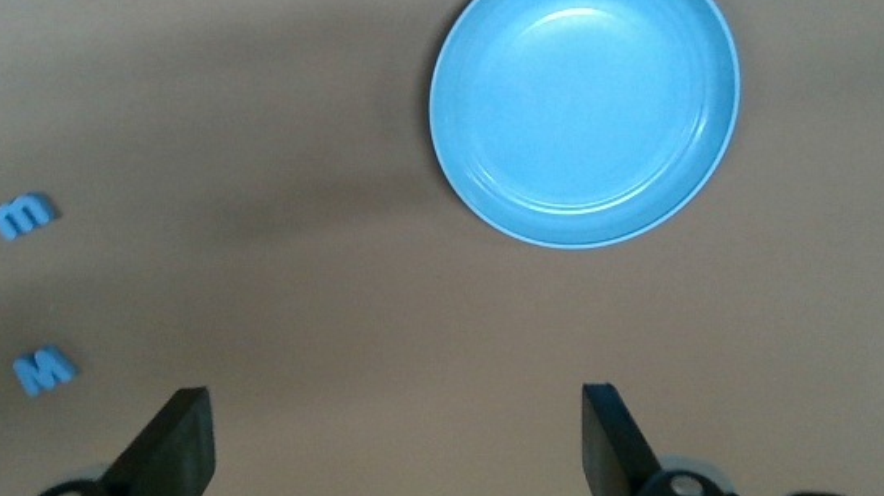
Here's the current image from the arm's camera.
Prompt: If the arm reached for the image centre instead of the letter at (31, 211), which way would it need to shift to reach the letter, right or left?
Response: left

Prompt: If the gripper moved left, as seen from its wrist camera, would that carry it toward the letter?
Response: yes

